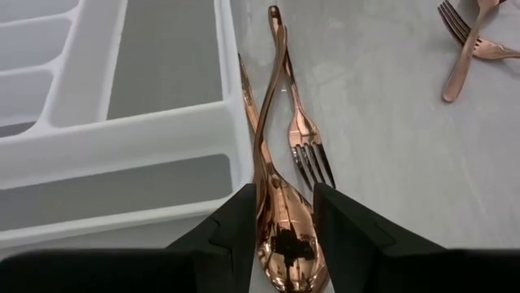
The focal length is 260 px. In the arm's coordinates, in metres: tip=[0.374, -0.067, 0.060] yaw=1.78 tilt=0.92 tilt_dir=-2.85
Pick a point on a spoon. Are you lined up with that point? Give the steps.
Spoon: at (465, 63)
Spot straight below the gripper: (288, 229)
Error right in the image ≈ 0.149 m
Error up in the image ≈ 0.128 m
Image right, in the arm's axes = (cos(yaw), sin(yaw)) = (cos(1.78), sin(1.78)) = (-0.208, 0.978)
Image up, in the arm's axes = (-sin(yaw), cos(yaw)) = (-0.978, -0.208)
Move = error right * image right + error up * image up = 0.149 * (-0.208, 0.978) + 0.128 * (-0.978, -0.208) = (-0.156, 0.119) m
New position = tip + move = (0.374, -0.067) + (-0.156, 0.119) = (0.218, 0.052) m
Length of the move = sqrt((-0.156)^2 + 0.119^2) = 0.196 m
Lined up (within 0.02 m)? 0.196 >= 0.02, so no
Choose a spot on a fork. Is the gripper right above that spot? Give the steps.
Fork: at (305, 145)
Spot straight below the gripper: (288, 229)
Error right in the image ≈ 0.015 m
Error up in the image ≈ 0.060 m
Image right, in the arm's axes = (cos(yaw), sin(yaw)) = (cos(1.78), sin(1.78)) = (-0.208, 0.978)
Image up, in the arm's axes = (-sin(yaw), cos(yaw)) = (-0.978, -0.208)
Move = error right * image right + error up * image up = 0.015 * (-0.208, 0.978) + 0.060 * (-0.978, -0.208) = (-0.062, 0.002) m
New position = tip + move = (0.374, -0.067) + (-0.062, 0.002) = (0.312, -0.065) m
Length of the move = sqrt((-0.062)^2 + 0.002^2) = 0.062 m
Lined up (within 0.02 m)? 0.062 >= 0.02, so no
